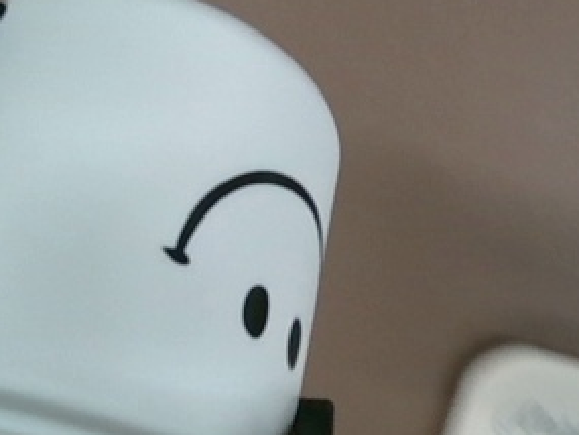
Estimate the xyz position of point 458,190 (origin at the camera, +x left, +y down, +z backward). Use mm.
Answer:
(-98, -16, -452)

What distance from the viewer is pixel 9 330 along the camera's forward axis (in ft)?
0.34

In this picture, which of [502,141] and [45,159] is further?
[502,141]

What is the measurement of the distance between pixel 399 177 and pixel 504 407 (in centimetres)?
15.1

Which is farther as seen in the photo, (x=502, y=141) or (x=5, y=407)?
(x=502, y=141)

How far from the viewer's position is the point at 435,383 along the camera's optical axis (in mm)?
470

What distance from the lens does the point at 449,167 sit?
0.45 meters

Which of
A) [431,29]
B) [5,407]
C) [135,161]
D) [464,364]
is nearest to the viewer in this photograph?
[5,407]

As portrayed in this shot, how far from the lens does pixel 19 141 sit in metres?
0.12

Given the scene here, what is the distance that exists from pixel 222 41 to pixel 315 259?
4.2 centimetres

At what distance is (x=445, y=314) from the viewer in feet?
1.52

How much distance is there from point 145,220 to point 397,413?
1.263ft

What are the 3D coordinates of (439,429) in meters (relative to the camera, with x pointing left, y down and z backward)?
(-0.090, 0.127, -0.474)

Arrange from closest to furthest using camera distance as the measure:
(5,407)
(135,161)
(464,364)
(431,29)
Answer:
(5,407) → (135,161) → (431,29) → (464,364)

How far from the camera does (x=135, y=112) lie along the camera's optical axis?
0.12 meters

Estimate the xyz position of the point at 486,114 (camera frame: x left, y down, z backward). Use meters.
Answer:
(-0.113, -0.059, -0.445)

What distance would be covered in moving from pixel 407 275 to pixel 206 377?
0.36m

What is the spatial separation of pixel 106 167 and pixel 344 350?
36.5cm

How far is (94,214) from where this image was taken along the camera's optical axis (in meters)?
0.11

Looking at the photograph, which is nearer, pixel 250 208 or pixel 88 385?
pixel 88 385

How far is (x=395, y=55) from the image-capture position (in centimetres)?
44.1

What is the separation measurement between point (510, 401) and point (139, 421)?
401 millimetres

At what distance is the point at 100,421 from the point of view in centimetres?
10.2
